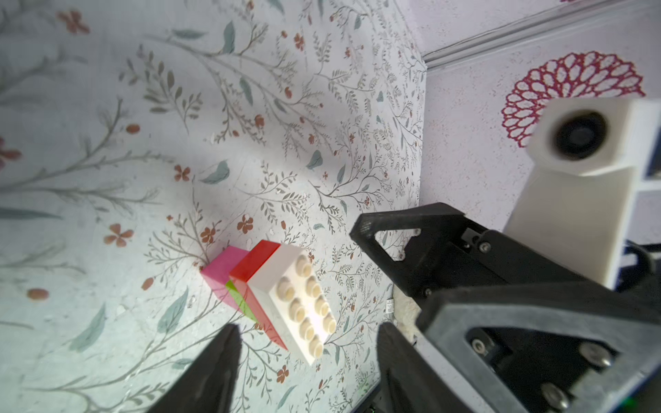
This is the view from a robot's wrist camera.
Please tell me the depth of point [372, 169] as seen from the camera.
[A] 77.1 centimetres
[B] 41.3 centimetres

[B]

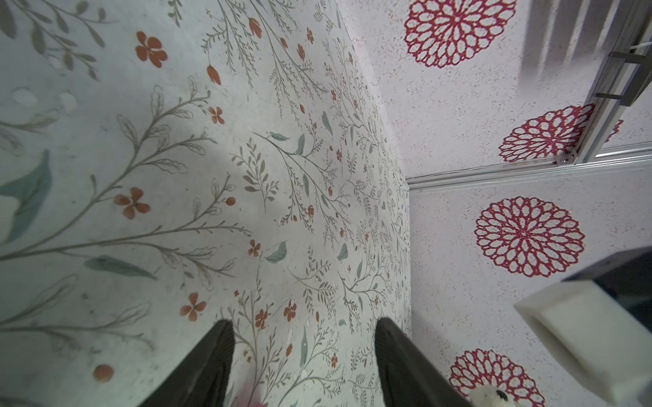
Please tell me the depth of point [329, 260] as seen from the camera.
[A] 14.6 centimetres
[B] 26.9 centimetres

[B]

